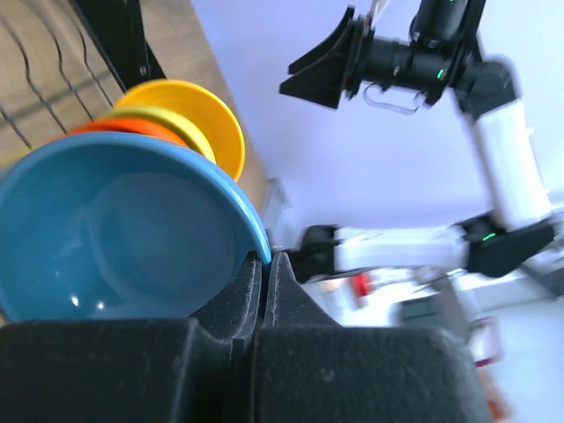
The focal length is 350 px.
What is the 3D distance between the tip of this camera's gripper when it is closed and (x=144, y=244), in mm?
63

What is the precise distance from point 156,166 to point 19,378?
12.3cm

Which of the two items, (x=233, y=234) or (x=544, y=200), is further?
(x=544, y=200)

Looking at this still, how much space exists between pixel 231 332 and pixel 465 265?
1.812ft

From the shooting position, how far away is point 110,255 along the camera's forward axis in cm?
16.4

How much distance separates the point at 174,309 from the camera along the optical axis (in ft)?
0.561

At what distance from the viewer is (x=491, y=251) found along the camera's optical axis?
508 mm

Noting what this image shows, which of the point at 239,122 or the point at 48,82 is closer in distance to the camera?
the point at 48,82

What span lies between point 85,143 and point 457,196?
863 millimetres

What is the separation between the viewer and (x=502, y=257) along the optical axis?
51.0 centimetres

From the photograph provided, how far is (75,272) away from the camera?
6.18 inches

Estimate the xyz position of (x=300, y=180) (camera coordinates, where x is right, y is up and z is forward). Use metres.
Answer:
(0.041, 0.087, 0.850)

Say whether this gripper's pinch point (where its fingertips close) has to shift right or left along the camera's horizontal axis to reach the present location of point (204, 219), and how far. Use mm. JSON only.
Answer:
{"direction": "left", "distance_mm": 30}

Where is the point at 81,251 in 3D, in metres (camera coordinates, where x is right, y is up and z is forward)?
(-0.094, -0.017, 0.158)

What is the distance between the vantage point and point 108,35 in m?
0.316

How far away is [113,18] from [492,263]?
0.571m

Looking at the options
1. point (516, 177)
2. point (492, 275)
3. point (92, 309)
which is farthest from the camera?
point (492, 275)

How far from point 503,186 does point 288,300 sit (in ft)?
1.662

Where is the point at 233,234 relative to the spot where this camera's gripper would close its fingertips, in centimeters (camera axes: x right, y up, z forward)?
(-1.7, 1.0, 0.8)

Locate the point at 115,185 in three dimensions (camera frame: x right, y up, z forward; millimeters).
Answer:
(-74, 13, 151)

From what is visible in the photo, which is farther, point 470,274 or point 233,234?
point 470,274

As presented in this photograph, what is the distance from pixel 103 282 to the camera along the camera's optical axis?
16.5 cm

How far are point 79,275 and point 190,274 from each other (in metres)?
0.050

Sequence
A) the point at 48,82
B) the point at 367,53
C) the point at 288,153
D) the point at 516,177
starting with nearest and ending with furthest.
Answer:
the point at 48,82
the point at 367,53
the point at 516,177
the point at 288,153

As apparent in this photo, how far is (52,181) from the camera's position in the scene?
0.134 meters

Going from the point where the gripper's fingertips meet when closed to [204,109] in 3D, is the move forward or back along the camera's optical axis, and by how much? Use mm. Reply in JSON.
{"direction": "forward", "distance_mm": 161}

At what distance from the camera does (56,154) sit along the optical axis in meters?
0.123
